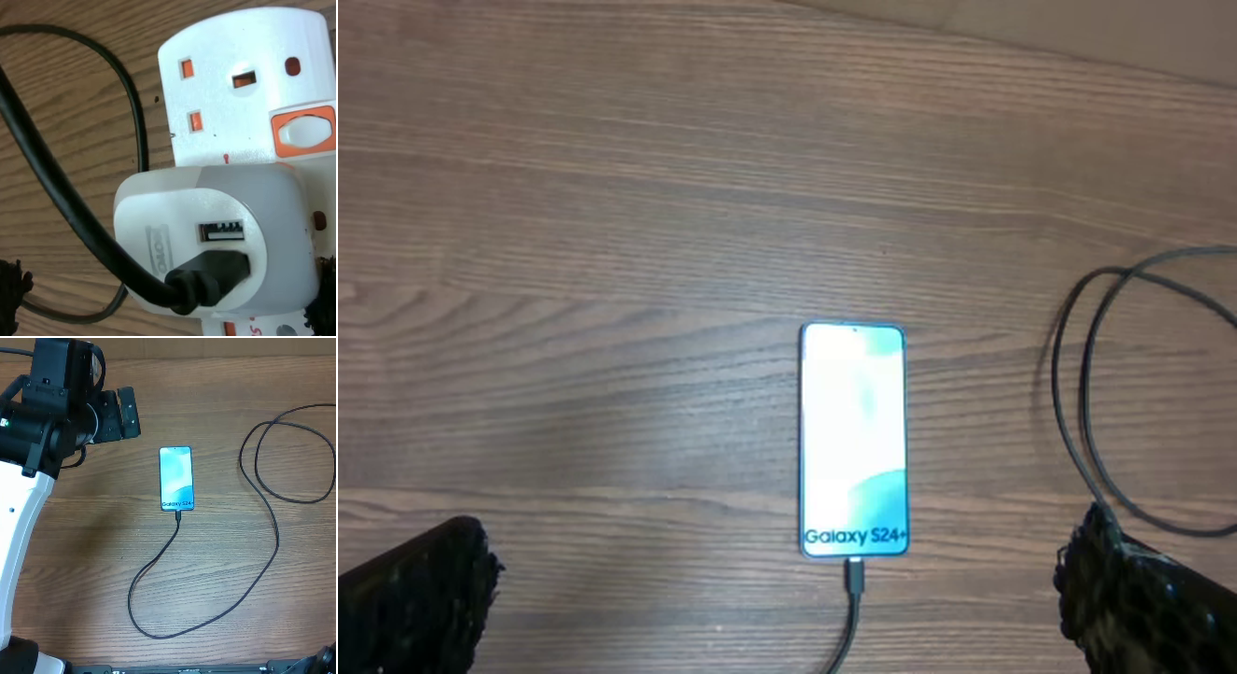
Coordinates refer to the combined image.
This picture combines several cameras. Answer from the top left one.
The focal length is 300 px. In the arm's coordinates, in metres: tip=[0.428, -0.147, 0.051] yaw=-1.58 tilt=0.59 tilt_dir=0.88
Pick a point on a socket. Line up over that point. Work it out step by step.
Socket: at (249, 42)
Where the gripper would land: (170, 277)
Error right in the image ≈ 0.015 m
Error up in the image ≈ 0.079 m
Image right, in the arm's axes = (cos(yaw), sin(yaw)) = (cos(-1.58), sin(-1.58)) = (-0.009, -1.000)
Image up, in the arm's axes = (-sin(yaw), cos(yaw)) = (1.000, -0.009)
Move = error right × image right + error up × image up = 0.015 × (-0.009, -1.000) + 0.079 × (1.000, -0.009) = (0.079, -0.016) m
Goal = tip + move = (0.428, -0.147) + (0.079, -0.016) = (0.507, -0.163) m
Length of the move = √(0.079² + (-0.016)²) = 0.081 m
Lined up already (within 0.02 m)? 0.081 ≥ 0.02, so no
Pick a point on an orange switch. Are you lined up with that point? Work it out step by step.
Orange switch: at (305, 131)
Where the gripper would land: (170, 277)
Error right in the image ≈ 0.035 m
Error up in the image ≈ 0.046 m
Image right, in the arm's axes = (cos(yaw), sin(yaw)) = (cos(-1.58), sin(-1.58)) = (-0.009, -1.000)
Image up, in the arm's axes = (-sin(yaw), cos(yaw)) = (1.000, -0.009)
Move = error right × image right + error up × image up = 0.035 × (-0.009, -1.000) + 0.046 × (1.000, -0.009) = (0.046, -0.035) m
Goal = tip + move = (0.428, -0.147) + (0.046, -0.035) = (0.474, -0.182) m
Length of the move = √(0.046² + (-0.035)²) = 0.058 m
Lined up (within 0.02 m)? 0.058 ≥ 0.02, so no
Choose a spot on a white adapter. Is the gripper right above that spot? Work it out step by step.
White adapter: at (276, 224)
Where the gripper would land: (170, 277)
Error right in the image ≈ 0.031 m
Error up in the image ≈ 0.020 m
Image right, in the arm's axes = (cos(yaw), sin(yaw)) = (cos(-1.58), sin(-1.58)) = (-0.009, -1.000)
Image up, in the arm's axes = (-sin(yaw), cos(yaw)) = (1.000, -0.009)
Move = error right × image right + error up × image up = 0.031 × (-0.009, -1.000) + 0.020 × (1.000, -0.009) = (0.020, -0.031) m
Goal = tip + move = (0.428, -0.147) + (0.020, -0.031) = (0.448, -0.178) m
Length of the move = √(0.020² + (-0.031)²) = 0.037 m
Lined up (within 0.02 m)? 0.037 ≥ 0.02, so no
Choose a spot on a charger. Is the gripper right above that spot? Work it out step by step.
Charger: at (32, 140)
Where the gripper would land: (170, 277)
Error right in the image ≈ -0.007 m
Error up in the image ≈ 0.042 m
Image right, in the arm's axes = (cos(yaw), sin(yaw)) = (cos(-1.58), sin(-1.58)) = (-0.009, -1.000)
Image up, in the arm's axes = (-sin(yaw), cos(yaw)) = (1.000, -0.009)
Move = error right × image right + error up × image up = -0.007 × (-0.009, -1.000) + 0.042 × (1.000, -0.009) = (0.042, 0.007) m
Goal = tip + move = (0.428, -0.147) + (0.042, 0.007) = (0.470, -0.140) m
Length of the move = √(0.042² + 0.007²) = 0.043 m
Lined up (within 0.02 m)? 0.043 ≥ 0.02, so no
